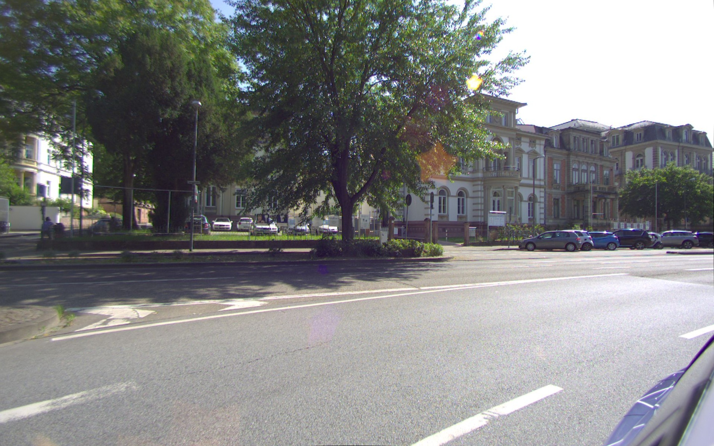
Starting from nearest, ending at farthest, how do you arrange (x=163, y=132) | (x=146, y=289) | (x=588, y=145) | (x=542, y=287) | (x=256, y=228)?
(x=146, y=289) → (x=542, y=287) → (x=163, y=132) → (x=256, y=228) → (x=588, y=145)

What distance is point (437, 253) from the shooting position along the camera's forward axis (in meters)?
17.6

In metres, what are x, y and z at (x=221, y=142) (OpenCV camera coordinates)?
(-8.31, -4.68, 23.42)

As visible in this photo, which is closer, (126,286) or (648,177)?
(126,286)

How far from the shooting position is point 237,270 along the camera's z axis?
12.0m

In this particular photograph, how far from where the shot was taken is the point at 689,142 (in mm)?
59344

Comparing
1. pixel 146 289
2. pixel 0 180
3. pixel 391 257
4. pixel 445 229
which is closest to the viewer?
pixel 146 289

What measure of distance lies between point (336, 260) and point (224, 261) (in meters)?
4.25

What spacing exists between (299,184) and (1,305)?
1284cm

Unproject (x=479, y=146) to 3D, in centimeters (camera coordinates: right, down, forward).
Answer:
(544, -298, 1576)

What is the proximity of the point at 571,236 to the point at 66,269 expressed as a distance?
28.4 metres

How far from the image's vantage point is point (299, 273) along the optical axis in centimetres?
1104

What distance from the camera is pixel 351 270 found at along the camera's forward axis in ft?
40.2

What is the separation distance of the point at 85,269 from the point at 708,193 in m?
61.2

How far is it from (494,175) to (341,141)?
27398mm

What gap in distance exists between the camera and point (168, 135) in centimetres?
2134

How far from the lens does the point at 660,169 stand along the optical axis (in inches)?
1941

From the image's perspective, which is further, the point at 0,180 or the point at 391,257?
the point at 0,180

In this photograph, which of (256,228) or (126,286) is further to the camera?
(256,228)

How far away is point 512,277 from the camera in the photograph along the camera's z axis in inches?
406

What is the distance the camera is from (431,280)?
9.72m

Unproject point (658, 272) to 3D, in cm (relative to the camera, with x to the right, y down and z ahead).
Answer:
(922, 157, 1112)

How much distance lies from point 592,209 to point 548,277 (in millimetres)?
39720
